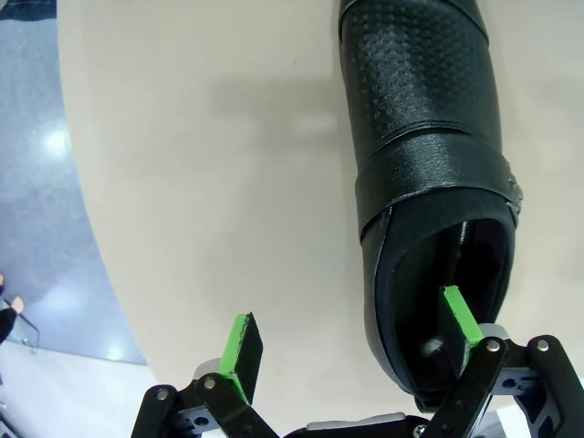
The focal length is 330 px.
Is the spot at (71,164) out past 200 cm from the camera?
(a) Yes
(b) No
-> (b)
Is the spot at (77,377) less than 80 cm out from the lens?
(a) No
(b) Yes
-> (a)
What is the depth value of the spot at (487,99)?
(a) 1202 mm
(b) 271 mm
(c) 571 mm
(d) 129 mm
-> (d)
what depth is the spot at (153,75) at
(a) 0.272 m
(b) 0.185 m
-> (b)
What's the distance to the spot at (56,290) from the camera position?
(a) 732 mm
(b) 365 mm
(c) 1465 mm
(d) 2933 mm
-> (c)
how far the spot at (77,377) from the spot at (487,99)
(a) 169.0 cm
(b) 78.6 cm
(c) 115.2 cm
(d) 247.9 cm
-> (d)
